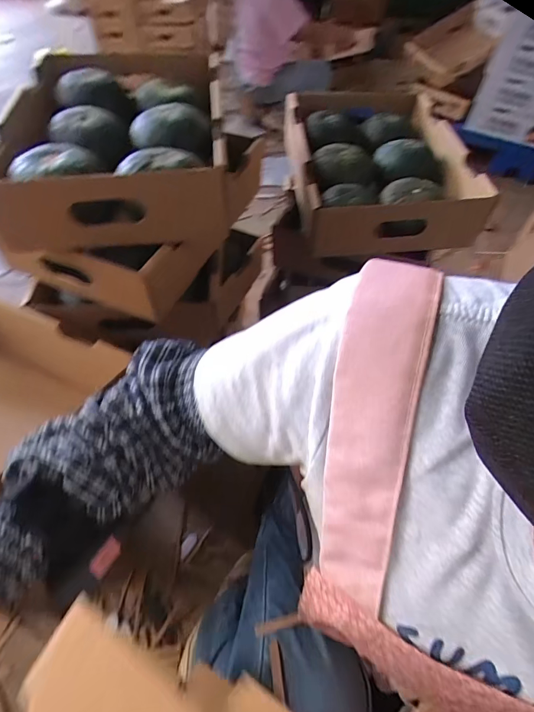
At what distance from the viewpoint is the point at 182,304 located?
50.1cm

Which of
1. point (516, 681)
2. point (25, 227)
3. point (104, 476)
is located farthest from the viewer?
point (25, 227)

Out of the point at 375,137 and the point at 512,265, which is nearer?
the point at 375,137

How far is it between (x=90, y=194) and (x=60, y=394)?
27.2 centimetres

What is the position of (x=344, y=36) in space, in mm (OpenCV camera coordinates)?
(277, -1149, 1351)

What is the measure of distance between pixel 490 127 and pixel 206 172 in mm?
1301

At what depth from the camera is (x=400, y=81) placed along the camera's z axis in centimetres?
138.8

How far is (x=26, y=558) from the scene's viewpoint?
0.242 meters

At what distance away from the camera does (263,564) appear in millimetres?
489

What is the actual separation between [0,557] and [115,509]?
0.233 ft

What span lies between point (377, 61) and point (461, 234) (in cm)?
153.9

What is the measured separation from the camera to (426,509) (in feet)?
0.644

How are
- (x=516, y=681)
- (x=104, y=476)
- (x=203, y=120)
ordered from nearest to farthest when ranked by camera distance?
(x=516, y=681) < (x=104, y=476) < (x=203, y=120)

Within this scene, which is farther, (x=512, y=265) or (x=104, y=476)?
(x=512, y=265)

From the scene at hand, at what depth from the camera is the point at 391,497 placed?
0.661ft

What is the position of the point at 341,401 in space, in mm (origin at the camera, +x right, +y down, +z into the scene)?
(38, 23, 192)

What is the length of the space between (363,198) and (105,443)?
492mm

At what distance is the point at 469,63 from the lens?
4.332 ft

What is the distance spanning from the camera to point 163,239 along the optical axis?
1.501 ft

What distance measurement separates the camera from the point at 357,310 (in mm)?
187

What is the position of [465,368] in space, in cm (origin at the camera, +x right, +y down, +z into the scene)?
(9.1, 0.6, 17.2)

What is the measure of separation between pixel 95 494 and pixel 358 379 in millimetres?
206
